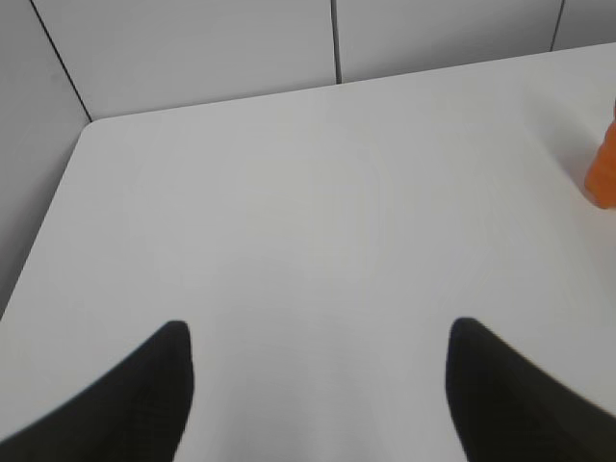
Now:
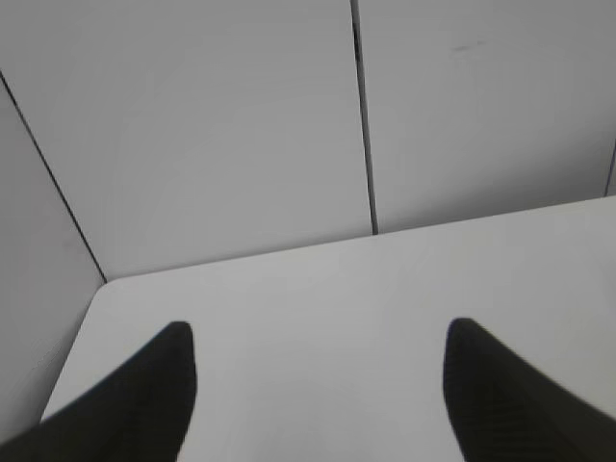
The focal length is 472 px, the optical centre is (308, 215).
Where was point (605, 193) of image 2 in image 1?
[551, 48]
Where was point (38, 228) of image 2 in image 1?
[26, 55]
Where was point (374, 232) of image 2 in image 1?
[338, 81]
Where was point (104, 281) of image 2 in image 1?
[89, 120]
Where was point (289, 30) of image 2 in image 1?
out of view
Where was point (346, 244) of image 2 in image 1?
[312, 89]
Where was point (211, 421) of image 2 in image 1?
[193, 211]
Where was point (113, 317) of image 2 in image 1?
[100, 146]
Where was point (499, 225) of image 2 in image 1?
[450, 72]
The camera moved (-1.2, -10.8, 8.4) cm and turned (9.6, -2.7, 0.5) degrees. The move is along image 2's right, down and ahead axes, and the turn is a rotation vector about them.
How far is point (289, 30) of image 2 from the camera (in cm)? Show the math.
Match in image 1: out of view, so can't triangulate
Depth ≈ 53.2 cm
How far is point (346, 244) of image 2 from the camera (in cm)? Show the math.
Match in image 1: (312, 89)
Lens distortion: small
Corrected for the turn = (312, 89) rotated by (-9.6, 2.7, -0.5) degrees = (333, 171)
Disparity in y = 171 − 244 = -73 px
Pixels from centre = 171 − 215 = -44 px
Depth = (focal length × move down − pixels from centre × move ahead) ÷ disparity = (472 × (-10.8) − (-44) × 8.4) ÷ (-73) = (-5097.6 − (-369.6)) ÷ (-73) = -4728 ÷ (-73) = 64.8 cm
